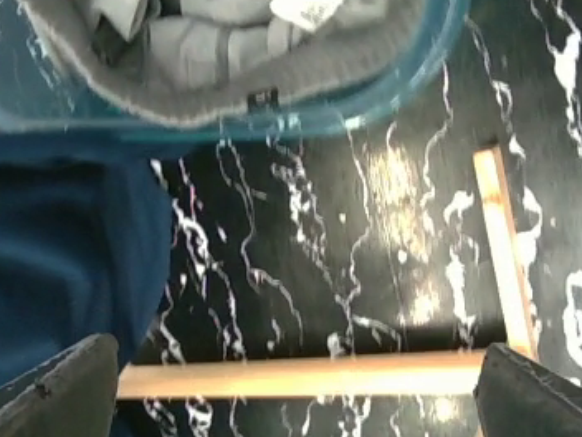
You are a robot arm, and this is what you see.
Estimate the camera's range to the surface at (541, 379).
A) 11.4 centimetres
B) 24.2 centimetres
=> A
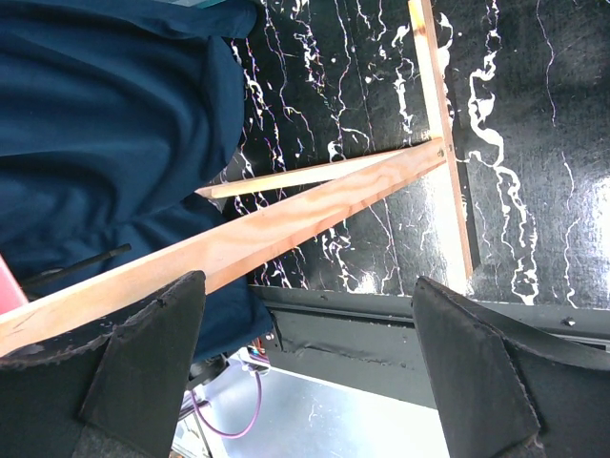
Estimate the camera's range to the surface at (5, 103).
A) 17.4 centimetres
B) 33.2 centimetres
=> B
